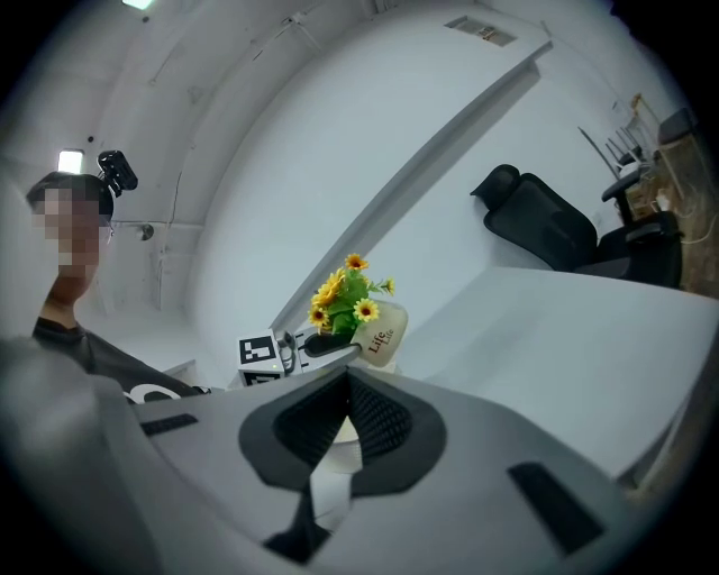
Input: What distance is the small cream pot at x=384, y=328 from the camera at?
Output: 26.0 centimetres
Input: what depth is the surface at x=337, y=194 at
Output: 88.5 centimetres
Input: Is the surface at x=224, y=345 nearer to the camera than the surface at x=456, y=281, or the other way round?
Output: the surface at x=456, y=281
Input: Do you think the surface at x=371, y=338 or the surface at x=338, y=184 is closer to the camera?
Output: the surface at x=371, y=338
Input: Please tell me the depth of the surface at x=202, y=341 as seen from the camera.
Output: 175.5 centimetres
